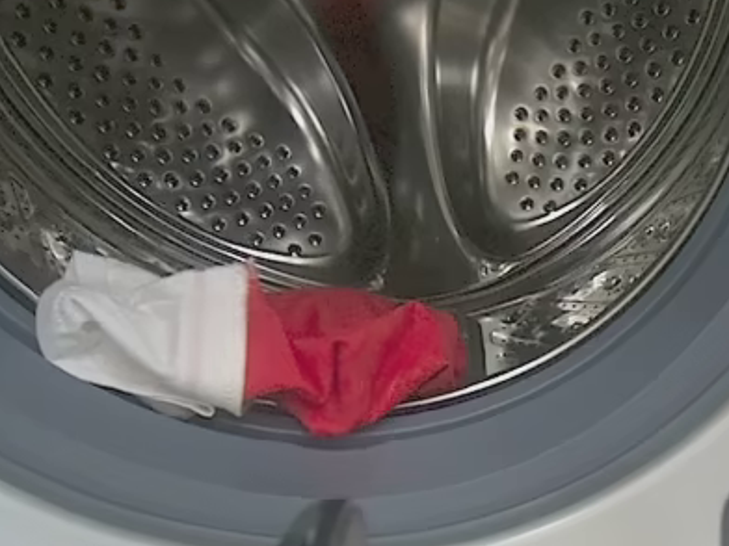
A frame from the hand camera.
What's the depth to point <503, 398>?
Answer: 12.8 inches
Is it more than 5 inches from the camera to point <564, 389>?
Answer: Yes
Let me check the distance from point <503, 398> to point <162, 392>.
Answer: 4.7 inches
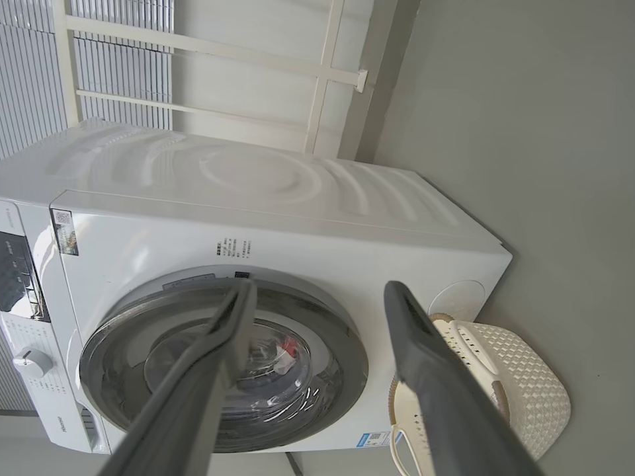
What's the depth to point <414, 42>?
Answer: 36.7 inches
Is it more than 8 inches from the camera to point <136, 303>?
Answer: Yes
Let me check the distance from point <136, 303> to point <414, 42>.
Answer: 38.1 inches
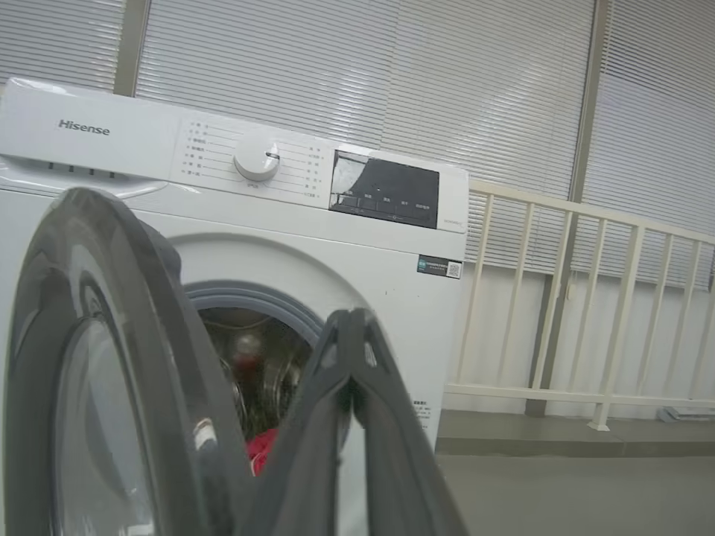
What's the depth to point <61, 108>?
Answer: 15.1 inches
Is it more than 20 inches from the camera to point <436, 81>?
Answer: Yes
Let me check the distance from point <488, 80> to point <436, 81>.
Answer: 8.1 inches
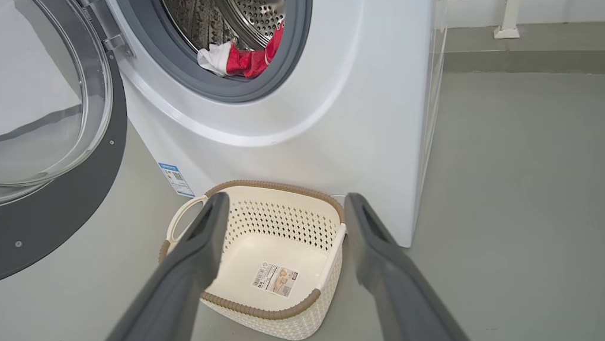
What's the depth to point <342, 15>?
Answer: 12.2 inches
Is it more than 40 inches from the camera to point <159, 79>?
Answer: No
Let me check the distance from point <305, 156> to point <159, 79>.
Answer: 11.6 inches
